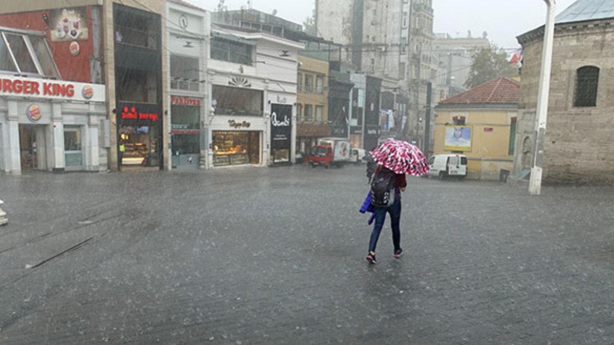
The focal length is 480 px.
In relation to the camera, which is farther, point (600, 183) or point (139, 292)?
point (600, 183)

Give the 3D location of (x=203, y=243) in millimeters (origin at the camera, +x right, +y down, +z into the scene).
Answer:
(-1935, 1328, 8906)

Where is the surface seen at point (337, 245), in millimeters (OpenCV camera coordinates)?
(562, 1350, 8797)

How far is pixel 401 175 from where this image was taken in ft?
24.0

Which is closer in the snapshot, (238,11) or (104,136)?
(104,136)

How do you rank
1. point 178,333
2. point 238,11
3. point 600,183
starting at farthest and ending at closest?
point 238,11
point 600,183
point 178,333

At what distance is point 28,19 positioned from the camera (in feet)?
92.8

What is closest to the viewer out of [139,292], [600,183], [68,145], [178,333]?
[178,333]

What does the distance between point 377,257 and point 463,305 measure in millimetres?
2300

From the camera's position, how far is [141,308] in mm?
5480

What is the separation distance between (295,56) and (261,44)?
16.9 ft

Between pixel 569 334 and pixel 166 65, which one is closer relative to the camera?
pixel 569 334

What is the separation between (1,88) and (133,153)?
8.56 m

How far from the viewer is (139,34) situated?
29.2m

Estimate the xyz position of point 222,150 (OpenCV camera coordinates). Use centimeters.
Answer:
(-637, -166, 3588)

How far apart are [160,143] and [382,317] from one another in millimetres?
27399

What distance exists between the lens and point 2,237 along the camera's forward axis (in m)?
9.09

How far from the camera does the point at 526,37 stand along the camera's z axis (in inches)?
989

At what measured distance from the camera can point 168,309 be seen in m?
5.46

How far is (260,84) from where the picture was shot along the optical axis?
38.5 meters

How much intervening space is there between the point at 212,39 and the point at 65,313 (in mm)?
31128

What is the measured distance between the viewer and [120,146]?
27594 mm

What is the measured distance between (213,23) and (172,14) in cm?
521
